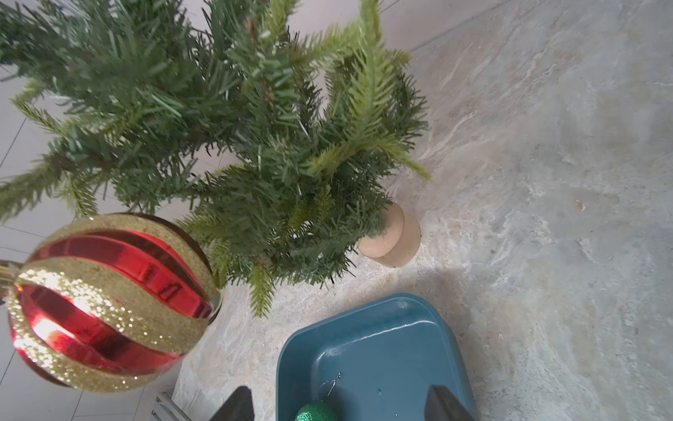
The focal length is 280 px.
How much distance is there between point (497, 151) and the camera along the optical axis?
1.185 feet

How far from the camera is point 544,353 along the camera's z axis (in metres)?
0.256

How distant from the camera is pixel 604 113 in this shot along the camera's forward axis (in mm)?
301

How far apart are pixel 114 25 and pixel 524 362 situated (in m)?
0.405

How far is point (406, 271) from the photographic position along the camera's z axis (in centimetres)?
38.4

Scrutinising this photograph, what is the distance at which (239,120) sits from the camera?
0.695 ft

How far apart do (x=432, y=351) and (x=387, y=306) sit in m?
0.072

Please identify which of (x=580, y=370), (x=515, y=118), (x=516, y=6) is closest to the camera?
(x=580, y=370)

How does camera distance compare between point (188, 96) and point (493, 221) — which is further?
point (493, 221)

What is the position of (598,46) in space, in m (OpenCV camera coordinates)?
(0.293, -0.168, 0.331)

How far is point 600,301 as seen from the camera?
0.245 m

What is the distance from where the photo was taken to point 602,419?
0.216m

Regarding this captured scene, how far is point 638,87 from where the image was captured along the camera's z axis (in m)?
0.291

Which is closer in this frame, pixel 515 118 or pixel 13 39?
pixel 13 39

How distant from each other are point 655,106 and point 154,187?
0.433m

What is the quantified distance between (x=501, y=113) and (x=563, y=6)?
14.2 cm

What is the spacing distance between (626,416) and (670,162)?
0.206 meters

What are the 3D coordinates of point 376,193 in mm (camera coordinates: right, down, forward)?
(35, -12, 250)

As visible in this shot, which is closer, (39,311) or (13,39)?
(39,311)

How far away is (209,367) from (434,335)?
0.531 m

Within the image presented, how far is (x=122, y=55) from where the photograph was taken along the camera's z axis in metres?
0.141

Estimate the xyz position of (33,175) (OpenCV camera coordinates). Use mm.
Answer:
(-151, -16, 144)

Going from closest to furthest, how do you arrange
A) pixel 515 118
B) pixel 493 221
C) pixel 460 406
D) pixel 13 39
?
pixel 460 406 < pixel 13 39 < pixel 493 221 < pixel 515 118
